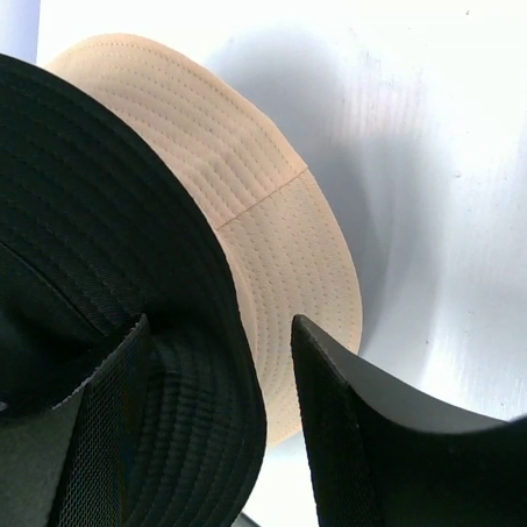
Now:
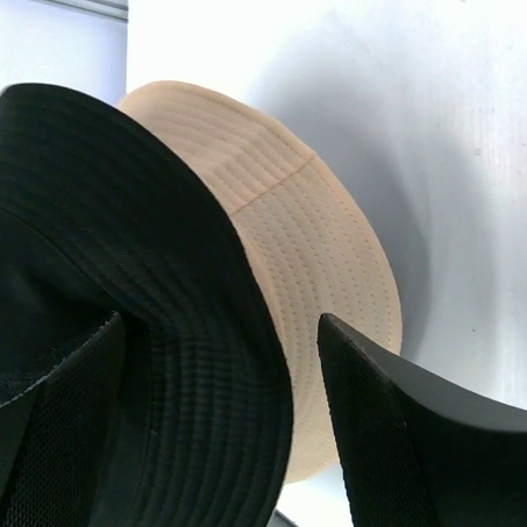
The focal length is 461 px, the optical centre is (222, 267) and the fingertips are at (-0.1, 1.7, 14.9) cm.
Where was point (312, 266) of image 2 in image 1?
[292, 290]
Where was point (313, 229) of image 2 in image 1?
[297, 251]
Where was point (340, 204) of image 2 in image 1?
[324, 225]
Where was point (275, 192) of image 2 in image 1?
[263, 206]
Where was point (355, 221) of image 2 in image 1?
[335, 245]
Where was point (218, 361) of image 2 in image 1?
[202, 401]
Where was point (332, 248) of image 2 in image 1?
[312, 272]
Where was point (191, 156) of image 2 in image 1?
[171, 143]
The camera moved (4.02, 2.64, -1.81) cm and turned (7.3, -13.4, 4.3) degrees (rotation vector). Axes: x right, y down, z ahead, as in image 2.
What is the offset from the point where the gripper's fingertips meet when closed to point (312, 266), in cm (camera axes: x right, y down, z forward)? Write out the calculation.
In image 1: (292, 290)
Lens distortion: small
With the camera's turn undone = (292, 290) rotated by (-7.3, 13.4, -4.3) degrees = (415, 343)
Shift in x = 415 - 312 = 103 px
Pixels from centre = 415 - 222 = 193 px
Depth = (focal length · move right - pixels from centre · move ahead) / shift = (461 · 4.02 - 193 · (-1.81)) / 103 = (1853.22 - (-349.33)) / 103 = 2202.55 / 103 = 21.4 cm
Right of the camera = (x - centre x) · depth / focal length = (312 - 222) · 21.4 / 461 = 4.2 cm
Down from the camera = (y - centre y) · depth / focal length = (266 - 267) · 21.4 / 461 = 0.0 cm
From the fingertips = (right, down, depth) - fingertips = (4.2, 0.0, 21.4) - (-0.1, 1.7, 14.9) = (4.3, -1.7, 6.5) cm
Would the fingertips close on that exact spot? no
